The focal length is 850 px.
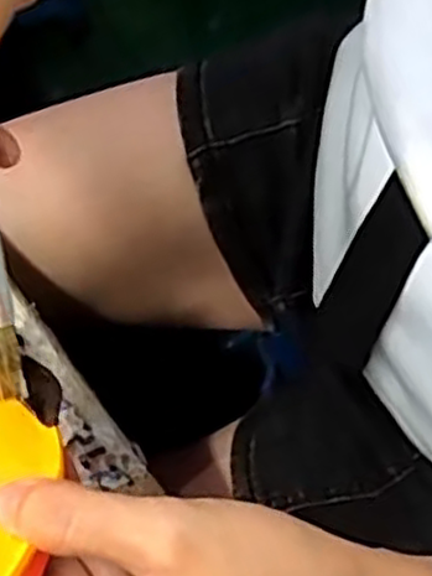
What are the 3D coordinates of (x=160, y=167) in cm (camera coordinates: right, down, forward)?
(-3.3, -6.8, 48.9)

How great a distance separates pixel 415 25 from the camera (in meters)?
0.280

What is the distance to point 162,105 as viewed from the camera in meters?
0.509

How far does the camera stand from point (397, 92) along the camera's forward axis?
29.2cm

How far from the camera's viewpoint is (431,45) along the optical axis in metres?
0.279

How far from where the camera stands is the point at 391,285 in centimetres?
40.3

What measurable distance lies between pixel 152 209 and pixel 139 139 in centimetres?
4.0

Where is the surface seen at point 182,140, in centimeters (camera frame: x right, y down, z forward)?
(-2.0, -8.4, 49.5)

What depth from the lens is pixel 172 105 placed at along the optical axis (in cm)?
50.9

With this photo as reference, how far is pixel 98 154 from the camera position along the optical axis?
0.479 m

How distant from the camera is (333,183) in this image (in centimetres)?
45.7

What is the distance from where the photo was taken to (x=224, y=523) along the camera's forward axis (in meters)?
0.216

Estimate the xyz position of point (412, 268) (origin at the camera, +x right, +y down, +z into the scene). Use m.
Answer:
(0.087, -0.008, 0.398)
